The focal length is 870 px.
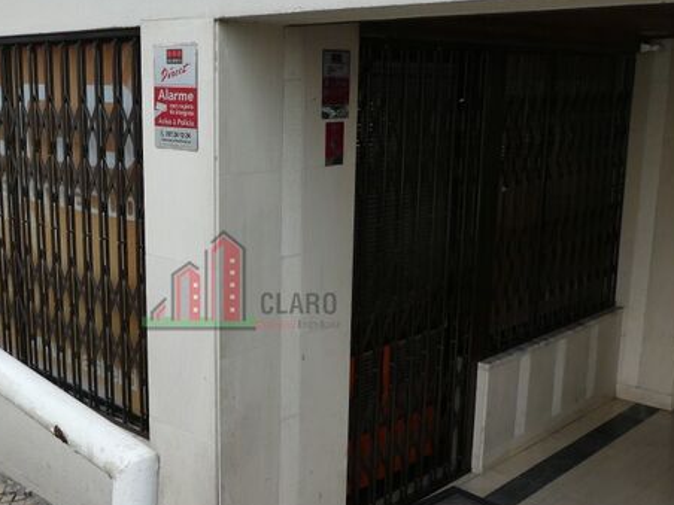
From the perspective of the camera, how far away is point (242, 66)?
289 cm

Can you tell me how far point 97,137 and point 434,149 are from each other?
5.05ft

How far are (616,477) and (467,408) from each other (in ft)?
2.96

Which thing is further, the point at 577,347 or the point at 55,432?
the point at 577,347

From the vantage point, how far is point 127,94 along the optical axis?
10.8 ft

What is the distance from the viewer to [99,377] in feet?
12.2

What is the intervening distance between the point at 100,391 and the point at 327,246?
4.12 feet

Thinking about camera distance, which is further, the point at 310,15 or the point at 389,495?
the point at 389,495

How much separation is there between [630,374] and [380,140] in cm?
300

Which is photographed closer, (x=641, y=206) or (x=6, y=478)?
(x=6, y=478)

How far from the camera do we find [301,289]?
10.7 ft

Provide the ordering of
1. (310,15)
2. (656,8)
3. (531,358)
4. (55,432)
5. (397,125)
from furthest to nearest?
(531,358)
(397,125)
(656,8)
(310,15)
(55,432)

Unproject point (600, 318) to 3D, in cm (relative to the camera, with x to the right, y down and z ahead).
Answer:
(162, 41, 560)

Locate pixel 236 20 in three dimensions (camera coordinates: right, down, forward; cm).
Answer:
(-33, -75, 282)

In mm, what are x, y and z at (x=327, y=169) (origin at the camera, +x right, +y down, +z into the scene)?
(-40, -312, 3275)

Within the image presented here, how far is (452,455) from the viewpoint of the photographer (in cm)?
453

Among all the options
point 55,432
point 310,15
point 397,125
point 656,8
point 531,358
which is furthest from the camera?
point 531,358

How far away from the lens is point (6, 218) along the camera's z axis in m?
4.09

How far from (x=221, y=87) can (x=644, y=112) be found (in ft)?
11.9

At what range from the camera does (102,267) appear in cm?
356

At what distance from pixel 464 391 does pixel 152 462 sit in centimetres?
378

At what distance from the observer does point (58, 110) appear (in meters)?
3.63

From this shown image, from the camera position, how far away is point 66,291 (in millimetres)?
3805
